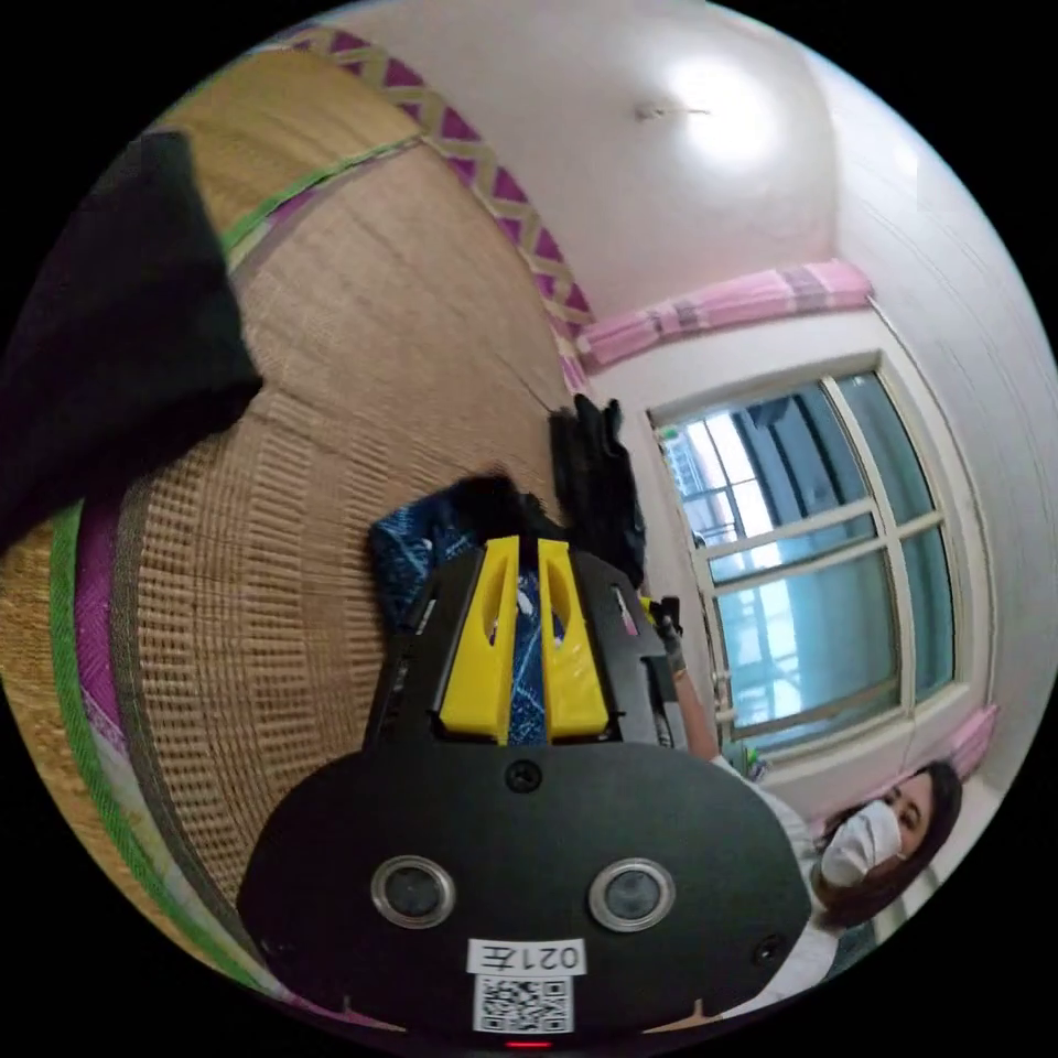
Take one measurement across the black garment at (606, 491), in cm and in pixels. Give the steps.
Physical size: about 15.7 cm
Opposite edges: (560, 501), (635, 486)
Size in pixels = sqrt((635 - 560)^2 + (501 - 486)^2) = 76 px
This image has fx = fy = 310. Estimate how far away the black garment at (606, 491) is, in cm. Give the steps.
Depth = focal length * physical size / size in pixels = 310 * 15.7 / 76 = 64.0 cm
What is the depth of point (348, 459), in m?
0.230
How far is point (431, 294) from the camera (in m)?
0.400
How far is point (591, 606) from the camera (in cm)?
8.9
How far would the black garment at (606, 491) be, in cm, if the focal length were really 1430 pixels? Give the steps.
Depth = focal length * physical size / size in pixels = 1430 * 15.7 / 76 = 295.4 cm
